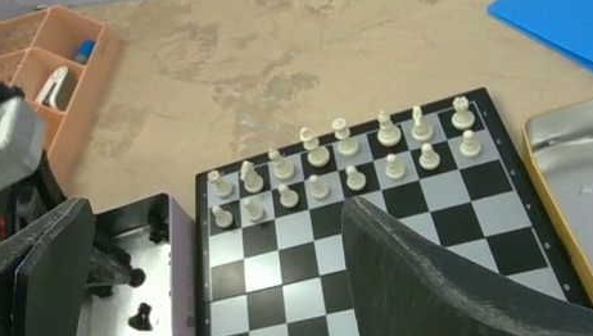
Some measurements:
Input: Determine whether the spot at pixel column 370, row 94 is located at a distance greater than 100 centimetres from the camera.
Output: No.
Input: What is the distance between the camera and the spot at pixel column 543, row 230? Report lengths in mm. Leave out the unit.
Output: 421
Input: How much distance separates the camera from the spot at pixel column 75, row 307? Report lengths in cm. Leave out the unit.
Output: 12.5
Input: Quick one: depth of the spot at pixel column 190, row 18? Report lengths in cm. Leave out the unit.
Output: 74.6
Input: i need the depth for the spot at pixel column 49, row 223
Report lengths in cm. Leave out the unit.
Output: 11.6
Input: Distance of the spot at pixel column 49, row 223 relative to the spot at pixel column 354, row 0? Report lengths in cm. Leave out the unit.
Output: 59.0
